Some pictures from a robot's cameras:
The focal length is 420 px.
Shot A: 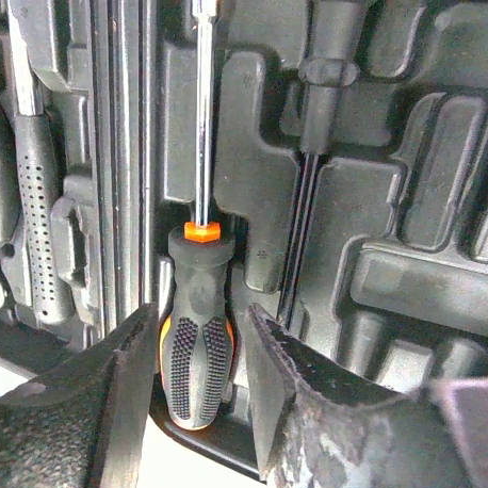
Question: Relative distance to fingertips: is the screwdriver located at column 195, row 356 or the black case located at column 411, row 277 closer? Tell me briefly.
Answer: the screwdriver

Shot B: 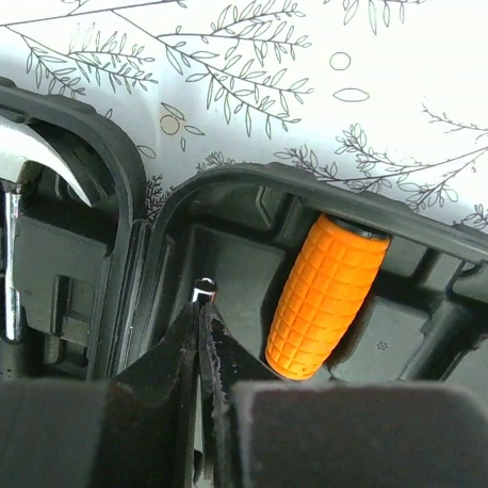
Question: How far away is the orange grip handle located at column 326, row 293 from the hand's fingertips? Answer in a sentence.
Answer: It measures 44 millimetres.

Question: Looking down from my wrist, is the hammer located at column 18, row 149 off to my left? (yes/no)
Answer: Yes.

